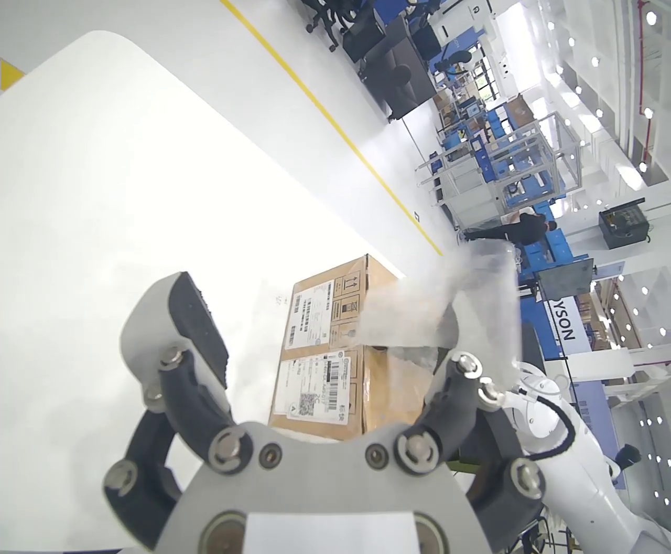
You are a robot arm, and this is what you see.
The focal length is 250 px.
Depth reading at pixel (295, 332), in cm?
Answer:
40 centimeters
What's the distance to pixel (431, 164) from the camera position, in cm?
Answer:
457 centimeters
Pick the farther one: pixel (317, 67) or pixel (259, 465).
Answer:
pixel (317, 67)
